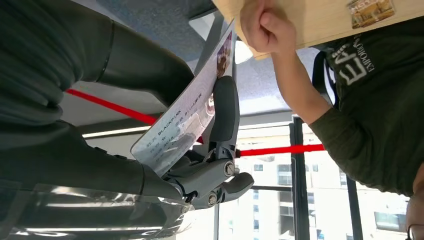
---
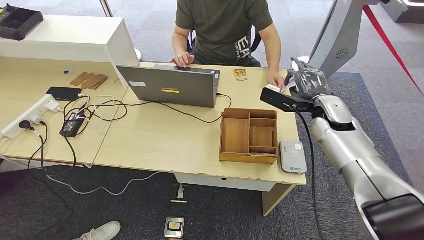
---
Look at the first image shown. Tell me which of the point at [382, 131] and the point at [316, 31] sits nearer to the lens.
The nearer one is the point at [316, 31].

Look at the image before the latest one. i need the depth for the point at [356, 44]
Around 61.2cm.

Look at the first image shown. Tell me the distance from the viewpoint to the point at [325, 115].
It's roughly 59.1cm from the lens.

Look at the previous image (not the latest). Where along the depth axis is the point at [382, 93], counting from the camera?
Depth: 57.6cm.

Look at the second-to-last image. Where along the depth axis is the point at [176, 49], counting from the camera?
About 179.0cm from the camera.

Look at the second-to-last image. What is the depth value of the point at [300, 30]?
Close to 43.7cm.

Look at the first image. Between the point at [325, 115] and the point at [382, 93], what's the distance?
Just about 16.3cm.

